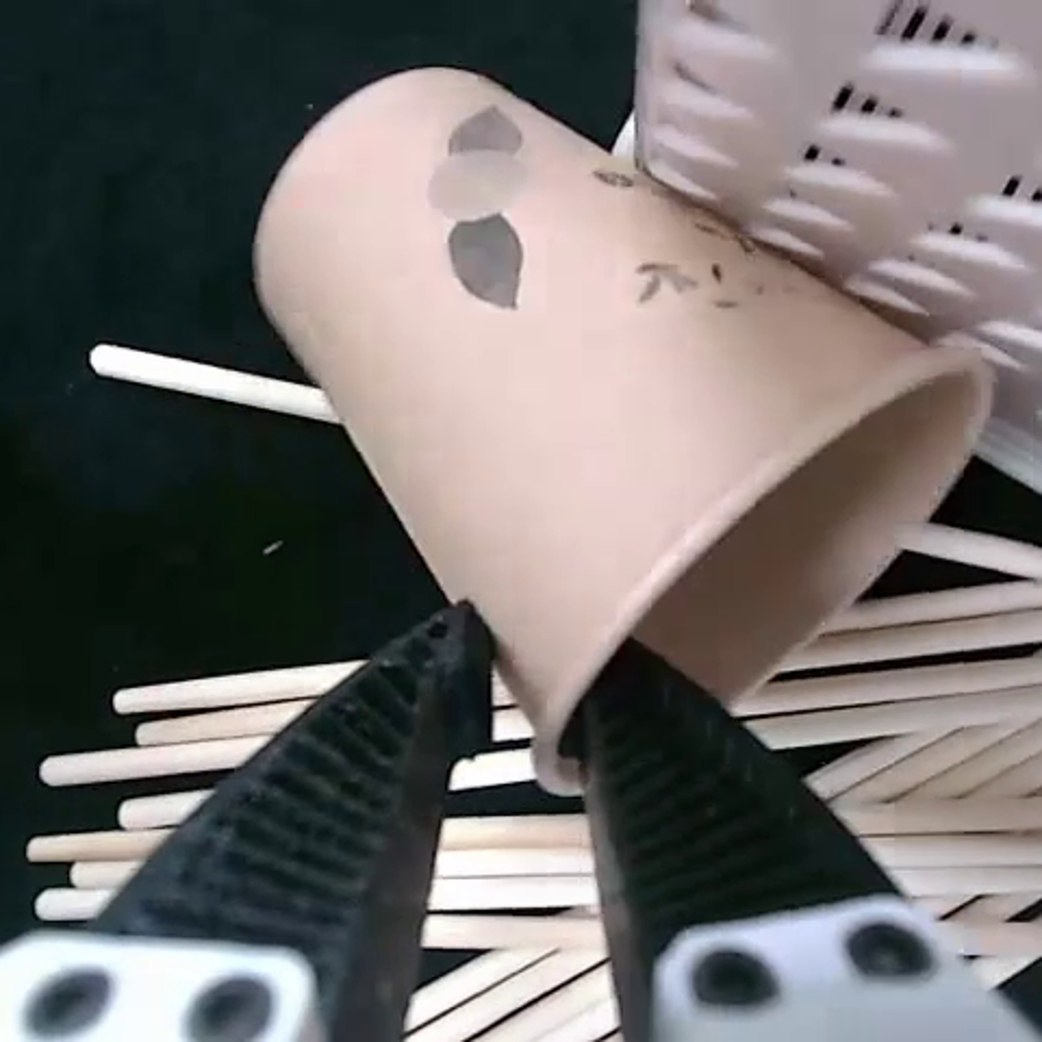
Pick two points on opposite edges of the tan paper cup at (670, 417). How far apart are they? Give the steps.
Real size ≈ 10.6 cm
Opposite edges: (472, 77), (801, 641)
Size in the image = sqrt((801 - 472)^2 + (641 - 77)^2) = 653 px
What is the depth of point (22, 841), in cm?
19.0
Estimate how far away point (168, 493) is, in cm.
18.6
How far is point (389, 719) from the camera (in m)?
0.109
